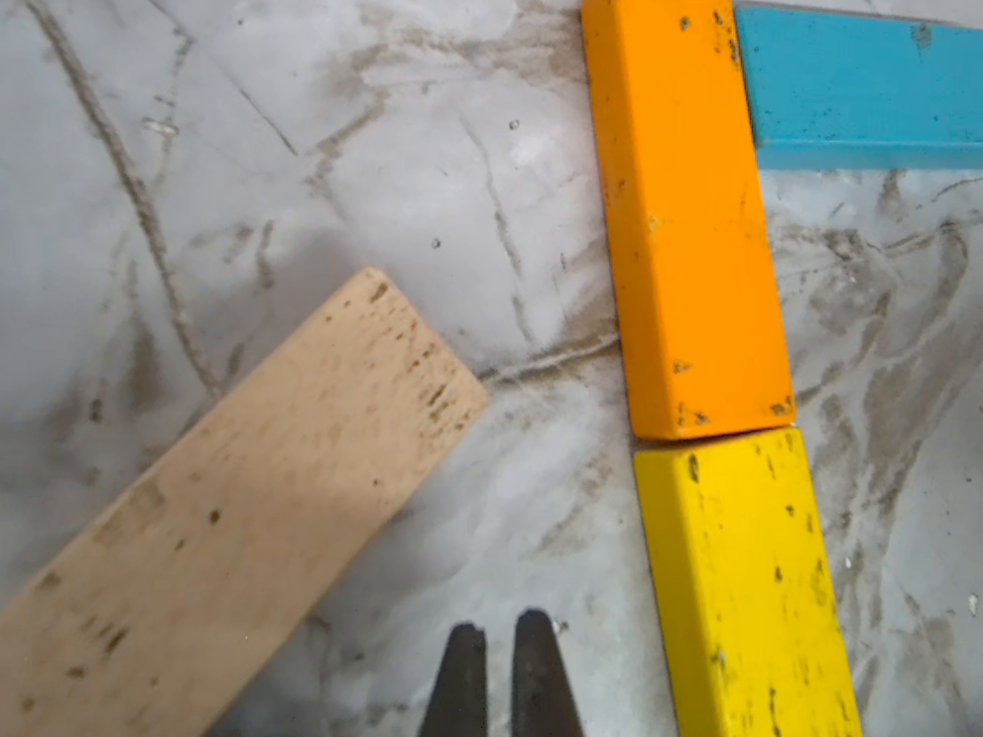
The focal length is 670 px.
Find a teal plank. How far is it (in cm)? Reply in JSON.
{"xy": [885, 88], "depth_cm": 15.0}
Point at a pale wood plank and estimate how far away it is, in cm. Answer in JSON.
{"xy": [174, 567], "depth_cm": 9.0}
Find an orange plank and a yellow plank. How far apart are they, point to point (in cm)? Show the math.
Orange plank: pixel (685, 198), depth ≈ 12.8 cm
Yellow plank: pixel (751, 639), depth ≈ 11.5 cm
Offset across the image ≈ 7.3 cm
Depth offset = 12.8 − 11.5 = 1.3 cm
Distance = √(offset across the image² + depth offset²) = √(7.3² + 1.3²) = 7.4 cm
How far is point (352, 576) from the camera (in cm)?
11.1
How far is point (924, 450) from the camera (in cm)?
15.4
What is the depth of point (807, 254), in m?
0.153
